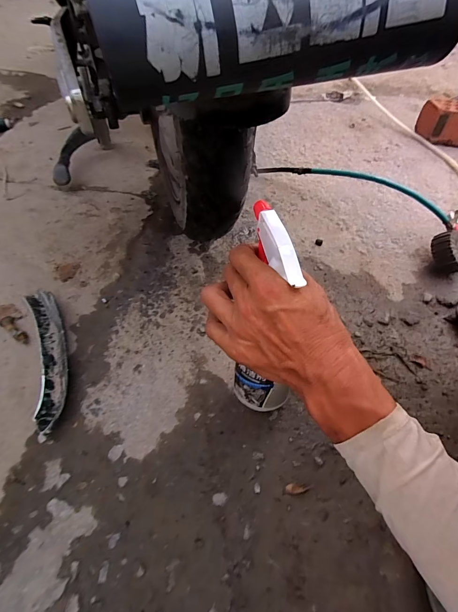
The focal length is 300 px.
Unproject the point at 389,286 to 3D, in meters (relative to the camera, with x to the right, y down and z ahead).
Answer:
(0.278, -0.034, 0.527)

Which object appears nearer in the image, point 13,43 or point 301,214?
point 301,214

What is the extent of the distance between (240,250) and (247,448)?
0.756 ft

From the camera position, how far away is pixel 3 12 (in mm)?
1477

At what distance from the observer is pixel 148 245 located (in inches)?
21.75

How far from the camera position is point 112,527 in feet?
0.975

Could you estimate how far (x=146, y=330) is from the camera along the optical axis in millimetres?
436

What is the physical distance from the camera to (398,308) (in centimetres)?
50.3

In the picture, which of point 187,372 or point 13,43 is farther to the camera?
point 13,43

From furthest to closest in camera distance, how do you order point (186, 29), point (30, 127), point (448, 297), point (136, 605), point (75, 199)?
point (30, 127)
point (75, 199)
point (448, 297)
point (136, 605)
point (186, 29)

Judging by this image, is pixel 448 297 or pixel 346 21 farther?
pixel 448 297

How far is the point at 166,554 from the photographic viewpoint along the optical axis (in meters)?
0.287

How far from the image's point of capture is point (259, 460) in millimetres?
347

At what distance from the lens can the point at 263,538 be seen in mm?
310

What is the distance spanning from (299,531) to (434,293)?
431 millimetres

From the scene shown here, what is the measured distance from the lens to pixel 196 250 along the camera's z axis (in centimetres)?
54.8

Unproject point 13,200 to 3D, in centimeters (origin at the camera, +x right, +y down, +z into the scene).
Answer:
(-43.5, -21.4, 61.4)

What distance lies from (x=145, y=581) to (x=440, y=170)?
99.3 centimetres

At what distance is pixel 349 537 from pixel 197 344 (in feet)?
0.905

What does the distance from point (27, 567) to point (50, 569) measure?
0.021 m

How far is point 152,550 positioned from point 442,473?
0.263 meters

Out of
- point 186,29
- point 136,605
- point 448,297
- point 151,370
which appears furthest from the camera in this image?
point 448,297

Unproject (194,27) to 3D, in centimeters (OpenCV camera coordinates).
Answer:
(-1.7, -13.8, 15.0)
